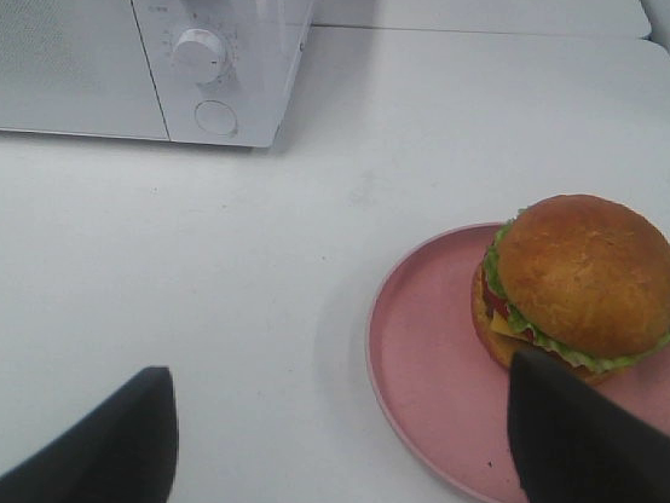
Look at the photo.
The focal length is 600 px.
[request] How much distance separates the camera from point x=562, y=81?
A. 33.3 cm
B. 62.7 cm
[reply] B
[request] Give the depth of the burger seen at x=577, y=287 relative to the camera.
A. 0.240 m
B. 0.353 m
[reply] B
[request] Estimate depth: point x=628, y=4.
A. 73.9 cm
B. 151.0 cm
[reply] A
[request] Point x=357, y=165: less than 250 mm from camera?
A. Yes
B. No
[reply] B
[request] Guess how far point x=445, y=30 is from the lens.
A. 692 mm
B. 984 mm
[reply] A
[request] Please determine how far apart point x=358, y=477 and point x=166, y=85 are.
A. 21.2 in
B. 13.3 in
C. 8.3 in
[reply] B
